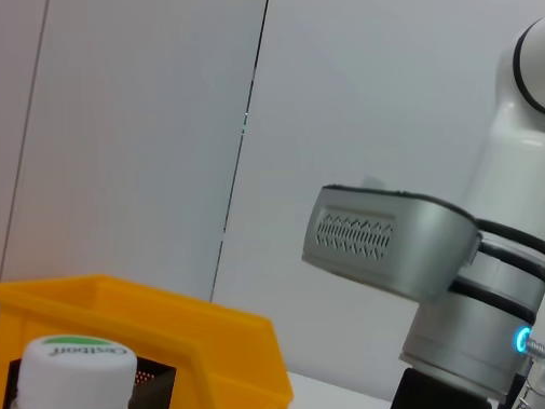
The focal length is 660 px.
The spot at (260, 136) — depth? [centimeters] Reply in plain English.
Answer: In this image, the depth of the spot at (260, 136) is roughly 94.0 centimeters.
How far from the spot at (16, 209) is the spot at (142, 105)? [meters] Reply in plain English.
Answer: Taking depth into account, the spot at (142, 105) and the spot at (16, 209) are 0.197 meters apart.
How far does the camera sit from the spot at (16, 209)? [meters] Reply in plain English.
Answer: From the viewpoint of this photo, the spot at (16, 209) is 0.577 meters away.
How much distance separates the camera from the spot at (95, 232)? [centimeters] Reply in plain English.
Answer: Relative to the camera, the spot at (95, 232) sits at a depth of 68.3 centimeters.
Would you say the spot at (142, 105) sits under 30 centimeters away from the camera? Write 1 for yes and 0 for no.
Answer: 0
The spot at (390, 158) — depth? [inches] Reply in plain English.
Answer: The camera sees the spot at (390, 158) at a depth of 34.3 inches.
